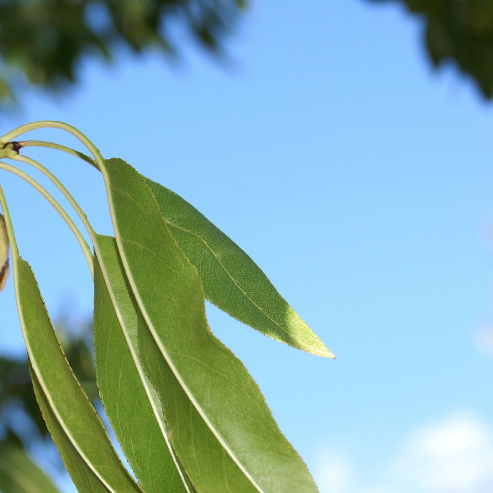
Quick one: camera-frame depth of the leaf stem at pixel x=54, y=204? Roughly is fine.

259 millimeters

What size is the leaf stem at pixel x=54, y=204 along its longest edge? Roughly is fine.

30 millimeters

